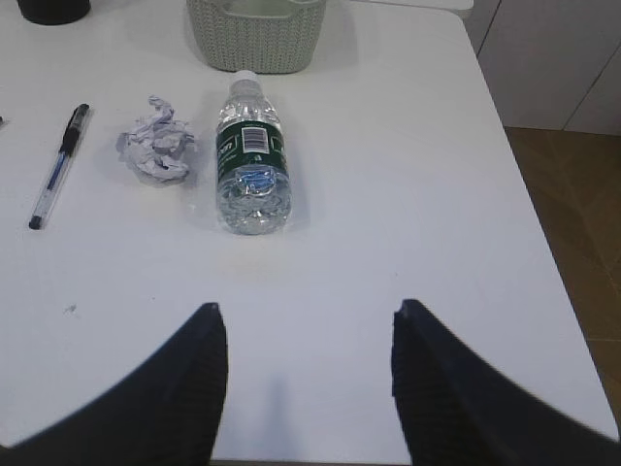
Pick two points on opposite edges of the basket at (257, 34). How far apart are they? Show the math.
Physical size: about 13.6 cm
Edges: (194, 37), (318, 37)
Size in the image = 318 - 194 = 124 px
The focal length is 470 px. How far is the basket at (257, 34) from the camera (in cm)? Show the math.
Distance from the camera = focal length * physical size / size in the image = 470 * 13.6 / 124 = 51.5 cm
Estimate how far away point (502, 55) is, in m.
1.44
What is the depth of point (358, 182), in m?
0.46
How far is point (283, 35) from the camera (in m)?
0.51
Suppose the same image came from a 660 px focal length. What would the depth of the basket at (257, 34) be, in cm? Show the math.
Distance from the camera = focal length * physical size / size in the image = 660 * 13.6 / 124 = 72.4 cm
